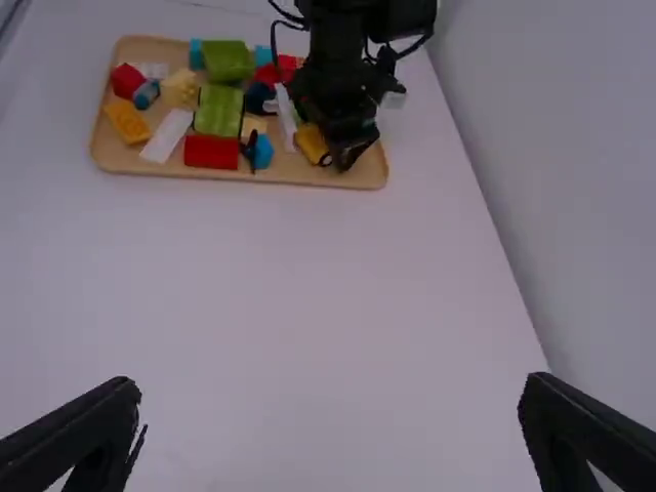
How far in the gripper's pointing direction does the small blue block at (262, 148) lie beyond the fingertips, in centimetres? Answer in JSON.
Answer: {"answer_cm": 43.1}
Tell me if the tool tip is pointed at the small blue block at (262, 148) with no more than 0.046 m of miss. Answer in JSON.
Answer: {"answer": false}
